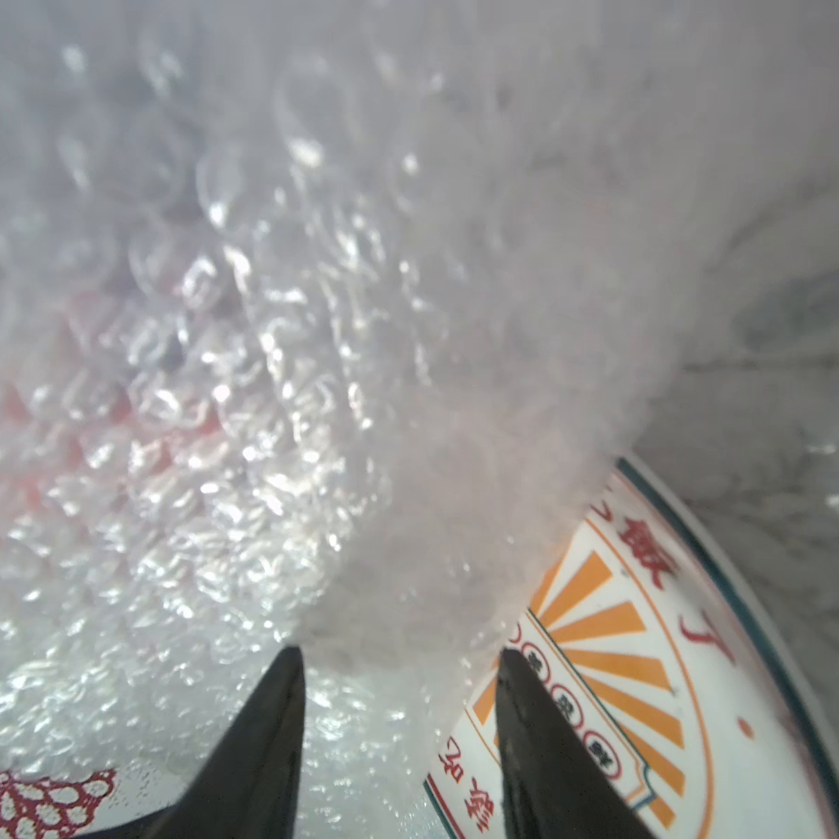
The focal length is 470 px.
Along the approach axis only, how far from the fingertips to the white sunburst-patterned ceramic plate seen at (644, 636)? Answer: Looks like 0.6 in.
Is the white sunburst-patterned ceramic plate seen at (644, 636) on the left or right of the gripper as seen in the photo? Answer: Right, judging by the image.
